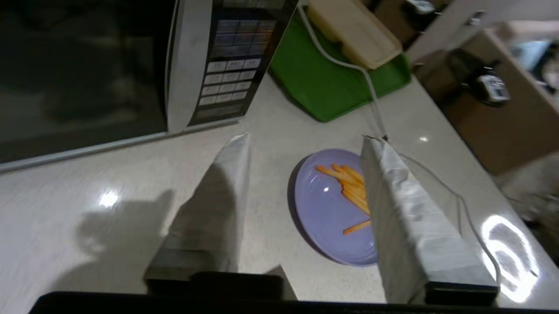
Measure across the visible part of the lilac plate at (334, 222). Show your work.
Real span ≈ 18.0 cm
Edge pixels: (322, 150), (342, 263)
Apparent span = √((342 - 322)² + (263 - 150)²) = 115 px
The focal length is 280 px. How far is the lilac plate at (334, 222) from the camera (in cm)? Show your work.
Distance from the camera = focal length · real span / apparent span = 280 · 18.0 / 115 = 43.8 cm
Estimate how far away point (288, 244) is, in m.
0.407
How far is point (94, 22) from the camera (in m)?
0.223
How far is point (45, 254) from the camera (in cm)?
30.4
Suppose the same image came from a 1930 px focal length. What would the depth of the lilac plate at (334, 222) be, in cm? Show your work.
Distance from the camera = focal length · real span / apparent span = 1930 · 18.0 / 115 = 302.1 cm
